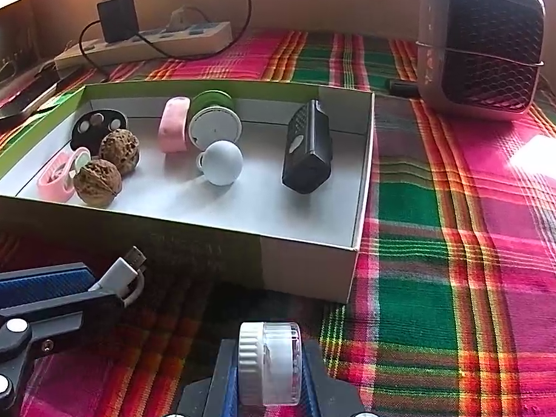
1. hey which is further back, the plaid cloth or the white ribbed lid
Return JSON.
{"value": "plaid cloth"}
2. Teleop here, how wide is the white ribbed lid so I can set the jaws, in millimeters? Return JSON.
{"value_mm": 18}
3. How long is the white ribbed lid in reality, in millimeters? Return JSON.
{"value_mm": 25}
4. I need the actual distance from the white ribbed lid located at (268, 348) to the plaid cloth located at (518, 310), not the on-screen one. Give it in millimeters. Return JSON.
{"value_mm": 131}
